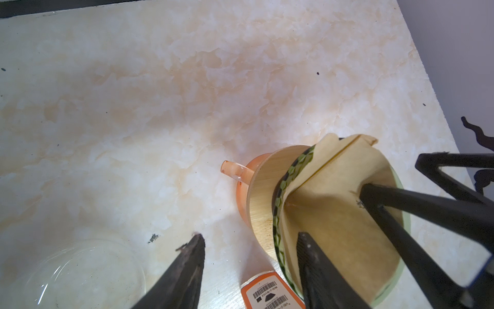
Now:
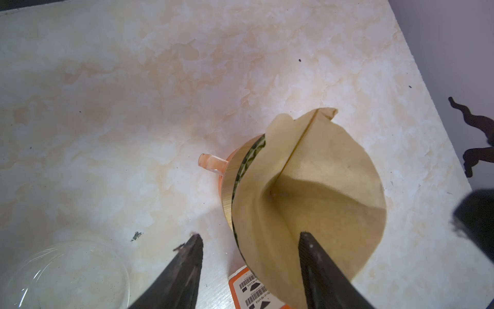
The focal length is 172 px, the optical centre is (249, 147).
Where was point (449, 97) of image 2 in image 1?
[462, 117]
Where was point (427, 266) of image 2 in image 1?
hidden
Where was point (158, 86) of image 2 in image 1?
[181, 91]
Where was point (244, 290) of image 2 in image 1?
[258, 300]
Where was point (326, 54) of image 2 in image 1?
[344, 68]
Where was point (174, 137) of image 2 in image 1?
[195, 142]
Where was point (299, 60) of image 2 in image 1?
[318, 73]
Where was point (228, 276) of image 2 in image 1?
[241, 285]
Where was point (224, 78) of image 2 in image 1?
[245, 87]
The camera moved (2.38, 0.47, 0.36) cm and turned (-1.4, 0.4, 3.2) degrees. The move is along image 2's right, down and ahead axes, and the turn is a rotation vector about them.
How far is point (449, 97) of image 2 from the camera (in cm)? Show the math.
Match in image 1: (462, 117)
Lens distortion: small
With the camera's turn undone = (462, 117) rotated by (1.4, -0.4, -3.2) degrees = (458, 101)
Parallax in x = 458 - 449 = 9 px, too small to triangulate
Estimated depth ≈ 38.7 cm
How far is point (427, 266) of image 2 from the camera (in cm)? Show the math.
Match in image 1: hidden, so can't triangulate
Estimated depth ≈ 30.4 cm
